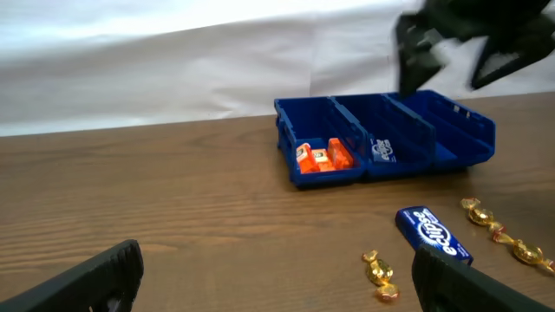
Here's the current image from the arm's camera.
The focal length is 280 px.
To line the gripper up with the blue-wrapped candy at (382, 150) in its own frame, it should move 156 mm to the right and 118 mm down.
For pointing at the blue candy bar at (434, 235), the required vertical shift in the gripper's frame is down.
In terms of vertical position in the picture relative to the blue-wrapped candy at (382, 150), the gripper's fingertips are further down.
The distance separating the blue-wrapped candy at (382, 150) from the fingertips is 398 mm.
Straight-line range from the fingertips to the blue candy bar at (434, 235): 264 mm.
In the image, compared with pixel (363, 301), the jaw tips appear higher.
